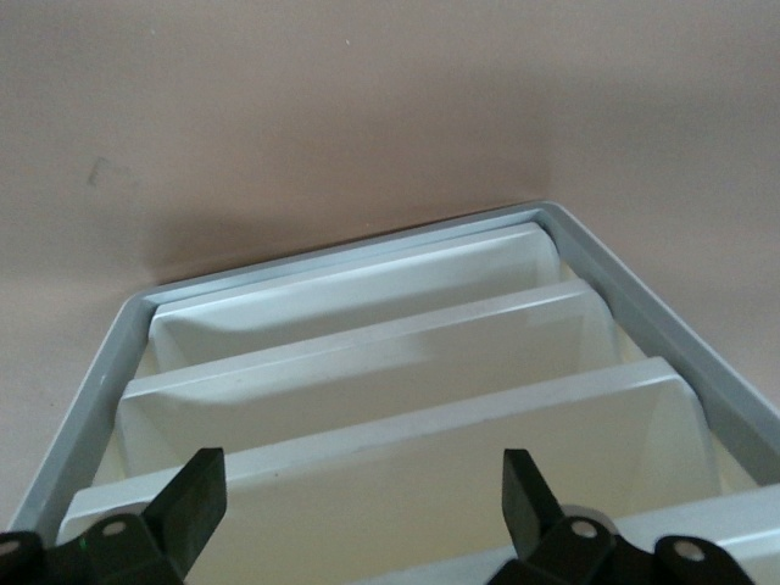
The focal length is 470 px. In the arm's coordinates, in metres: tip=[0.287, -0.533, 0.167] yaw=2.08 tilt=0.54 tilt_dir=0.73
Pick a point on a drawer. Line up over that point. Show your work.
Drawer: pixel (402, 427)
Where the gripper would land: (340, 245)
Gap right in the image: about 0.017 m
Gap up in the image: about -0.006 m
Image right, in the arm's axes = (cos(yaw), sin(yaw)) = (cos(2.08), sin(2.08)) = (-0.487, 0.873)
Image up, in the arm's axes = (-sin(yaw), cos(yaw)) = (-0.873, -0.487)
Move = gap right * image right + gap up * image up = 0.017 * (-0.487, 0.873) + (-0.006) * (-0.873, -0.487) = (-0.003, 0.018) m
Goal = tip + move = (0.287, -0.533) + (-0.003, 0.018) = (0.284, -0.515) m
Distance to move = sqrt((-0.003)^2 + 0.018^2) = 0.018 m
Already lined up (within 0.02 m)? 0.018 < 0.02, so yes
